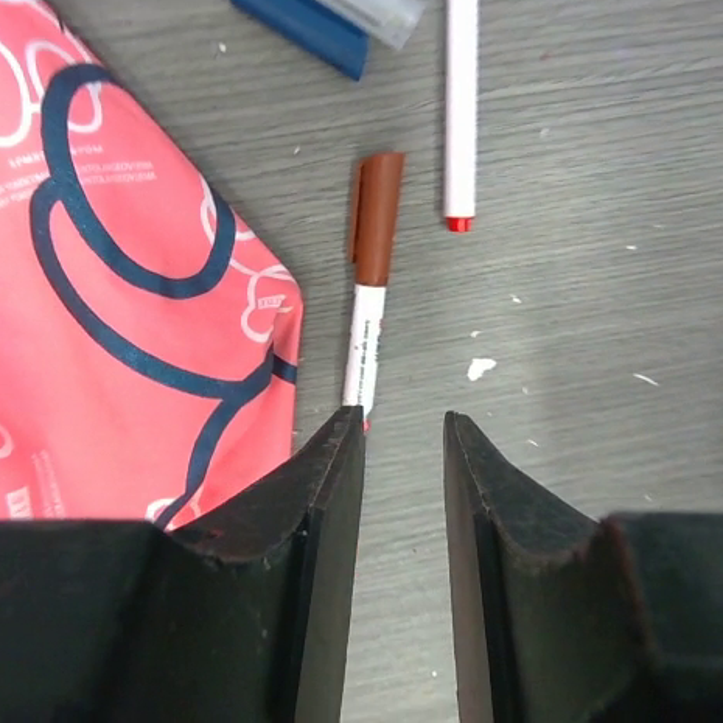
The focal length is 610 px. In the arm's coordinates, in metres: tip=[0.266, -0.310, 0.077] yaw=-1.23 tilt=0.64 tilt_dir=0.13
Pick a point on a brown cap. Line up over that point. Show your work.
Brown cap: at (380, 171)
Going straight down, the gripper lands at: (376, 360)
Gap right in the image: about 0.001 m
Gap up in the image: about 0.059 m
Image right, in the arm's axes = (cos(yaw), sin(yaw)) = (cos(-1.23), sin(-1.23)) = (0.334, -0.942)
Image up, in the arm's axes = (-sin(yaw), cos(yaw)) = (0.942, 0.334)
Move = gap right * image right + gap up * image up = 0.001 * (0.334, -0.942) + 0.059 * (0.942, 0.334) = (0.056, 0.019) m
Target = tip + move = (0.266, -0.310) + (0.056, 0.019) = (0.322, -0.291) m
Distance to move = sqrt(0.056^2 + 0.019^2) = 0.059 m
Lined up before the move (within 0.02 m)? 0.059 >= 0.02, so no
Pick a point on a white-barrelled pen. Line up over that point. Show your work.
White-barrelled pen: at (456, 171)
Going straight down, the gripper lands at: (376, 360)
Gap right in the image: about 0.025 m
Gap up in the image: about 0.060 m
Image right, in the arm's axes = (cos(yaw), sin(yaw)) = (cos(-1.23), sin(-1.23)) = (0.334, -0.942)
Image up, in the arm's axes = (-sin(yaw), cos(yaw)) = (0.942, 0.334)
Move = gap right * image right + gap up * image up = 0.025 * (0.334, -0.942) + 0.060 * (0.942, 0.334) = (0.065, -0.004) m
Target = tip + move = (0.266, -0.310) + (0.065, -0.004) = (0.331, -0.314) m
Distance to move = sqrt(0.065^2 + (-0.004)^2) = 0.065 m
Lined up before the move (within 0.02 m)? 0.065 >= 0.02, so no
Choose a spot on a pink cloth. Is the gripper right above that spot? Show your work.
Pink cloth: at (106, 322)
Going straight down, the gripper lands at: (376, 360)
Gap right in the image: about -0.075 m
Gap up in the image: about 0.019 m
Image right, in the arm's axes = (cos(yaw), sin(yaw)) = (cos(-1.23), sin(-1.23)) = (0.334, -0.942)
Image up, in the arm's axes = (-sin(yaw), cos(yaw)) = (0.942, 0.334)
Move = gap right * image right + gap up * image up = -0.075 * (0.334, -0.942) + 0.019 * (0.942, 0.334) = (-0.007, 0.077) m
Target = tip + move = (0.266, -0.310) + (-0.007, 0.077) = (0.259, -0.233) m
Distance to move = sqrt((-0.007)^2 + 0.077^2) = 0.077 m
Lined up (within 0.02 m)? 0.077 >= 0.02, so no
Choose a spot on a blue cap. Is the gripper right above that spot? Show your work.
Blue cap: at (324, 34)
Going straight down, the gripper lands at: (376, 360)
Gap right in the image: about -0.015 m
Gap up in the image: about 0.098 m
Image right, in the arm's axes = (cos(yaw), sin(yaw)) = (cos(-1.23), sin(-1.23)) = (0.334, -0.942)
Image up, in the arm's axes = (-sin(yaw), cos(yaw)) = (0.942, 0.334)
Move = gap right * image right + gap up * image up = -0.015 * (0.334, -0.942) + 0.098 * (0.942, 0.334) = (0.087, 0.047) m
Target = tip + move = (0.266, -0.310) + (0.087, 0.047) = (0.353, -0.263) m
Distance to move = sqrt(0.087^2 + 0.047^2) = 0.099 m
Lined up (within 0.02 m)? 0.099 >= 0.02, so no
